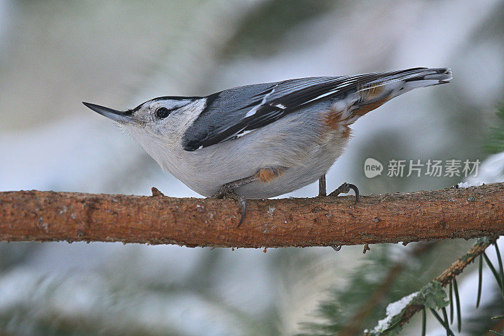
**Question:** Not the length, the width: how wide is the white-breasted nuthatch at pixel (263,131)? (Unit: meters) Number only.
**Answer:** 0.040

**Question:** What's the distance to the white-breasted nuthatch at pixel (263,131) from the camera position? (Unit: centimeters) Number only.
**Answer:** 25.3

